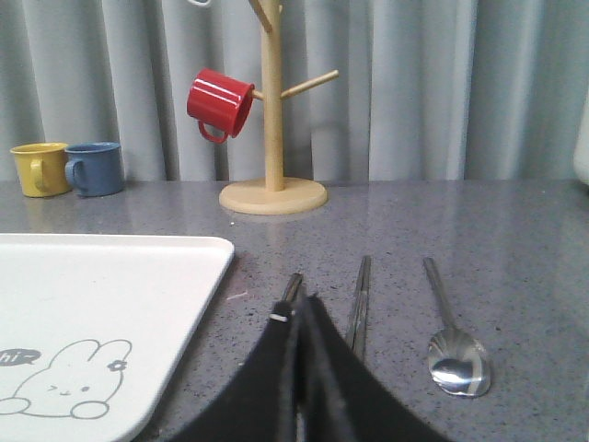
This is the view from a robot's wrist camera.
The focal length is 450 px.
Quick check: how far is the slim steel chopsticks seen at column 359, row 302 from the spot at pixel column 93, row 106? I'd say 22.6 in.
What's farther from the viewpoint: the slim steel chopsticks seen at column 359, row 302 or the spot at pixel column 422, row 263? I think the spot at pixel column 422, row 263.
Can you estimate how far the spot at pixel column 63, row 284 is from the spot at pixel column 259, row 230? approx 8.0 in
